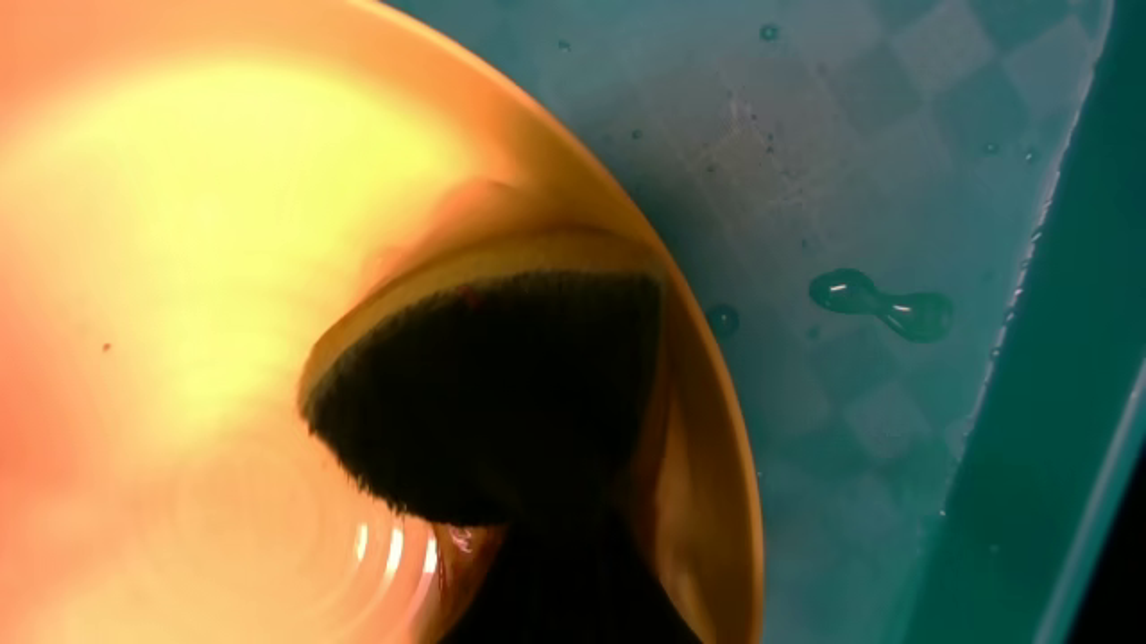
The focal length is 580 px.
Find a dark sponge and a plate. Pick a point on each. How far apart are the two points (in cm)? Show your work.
Dark sponge: at (493, 394), depth ≈ 9.9 cm
Plate: at (197, 269), depth ≈ 10.7 cm
Offset in the image plane ≈ 6.0 cm
Depth offset = 10.7 - 9.9 = 0.8 cm
Total distance = √(offset in the image plane² + depth offset²) = √(6.0² + 0.8²) = 6.1 cm
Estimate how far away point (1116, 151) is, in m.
0.09
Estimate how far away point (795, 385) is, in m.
0.10
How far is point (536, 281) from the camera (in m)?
0.10
